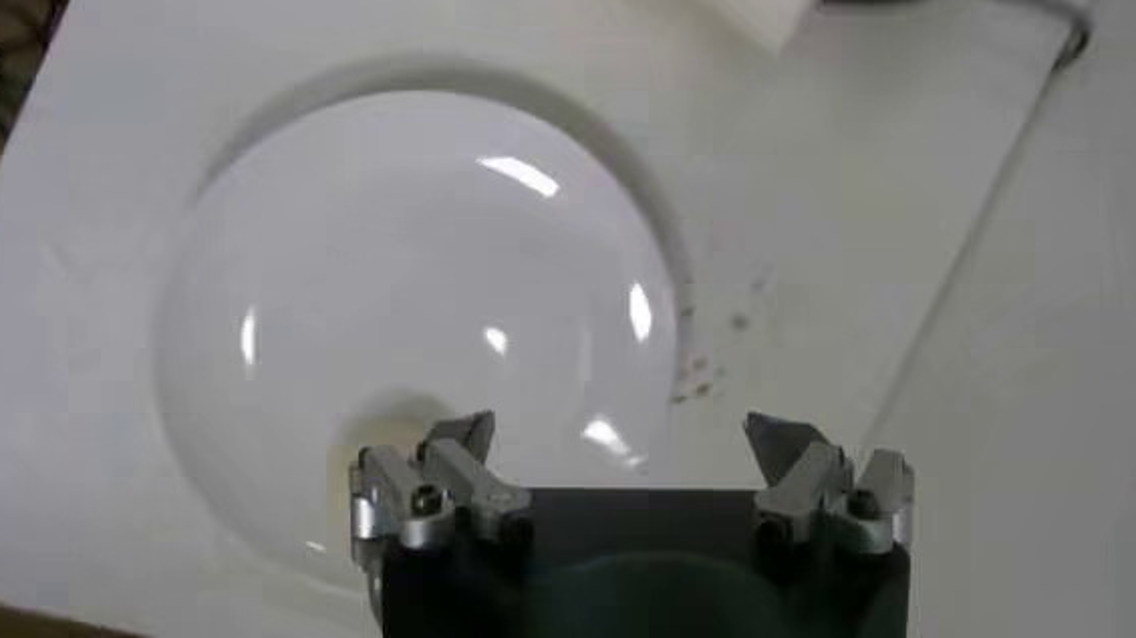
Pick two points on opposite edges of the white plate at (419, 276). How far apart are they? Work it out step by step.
Real span ≈ 30.8 cm
Opposite edges: (164, 412), (651, 232)
Span in pixels = √((651 - 164)² + (412 - 232)²) = 519 px
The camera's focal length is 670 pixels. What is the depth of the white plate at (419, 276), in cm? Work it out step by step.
Distance = focal length · real span / span in pixels = 670 · 30.8 / 519 = 39.8 cm
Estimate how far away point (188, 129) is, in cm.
36.8
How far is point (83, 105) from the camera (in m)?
0.35
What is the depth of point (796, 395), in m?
0.52
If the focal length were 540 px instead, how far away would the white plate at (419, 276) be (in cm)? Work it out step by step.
Distance = focal length · real span / span in pixels = 540 · 30.8 / 519 = 32.0 cm
